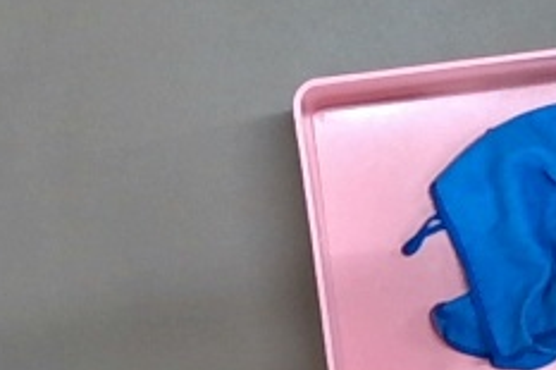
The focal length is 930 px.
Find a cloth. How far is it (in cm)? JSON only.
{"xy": [528, 199], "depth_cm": 59.0}
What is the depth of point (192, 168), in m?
0.614
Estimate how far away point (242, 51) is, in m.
0.602
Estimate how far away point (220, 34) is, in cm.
60.0
